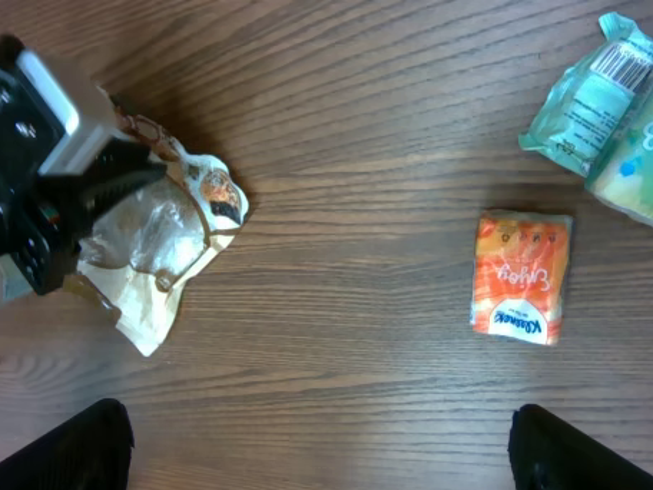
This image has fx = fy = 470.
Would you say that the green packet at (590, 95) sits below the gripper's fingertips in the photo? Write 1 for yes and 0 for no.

0.

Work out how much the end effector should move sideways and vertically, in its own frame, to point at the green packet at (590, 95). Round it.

You'd move 0.13 m right and 0.05 m up.

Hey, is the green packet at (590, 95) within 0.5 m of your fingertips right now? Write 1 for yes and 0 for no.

1

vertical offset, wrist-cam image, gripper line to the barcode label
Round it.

Shift 0.06 m up to line up.

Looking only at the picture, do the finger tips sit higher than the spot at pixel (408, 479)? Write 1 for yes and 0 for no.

1.

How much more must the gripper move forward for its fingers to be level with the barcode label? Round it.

Estimated 0.17 m.

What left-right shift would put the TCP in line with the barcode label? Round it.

Close to 0.14 m right.

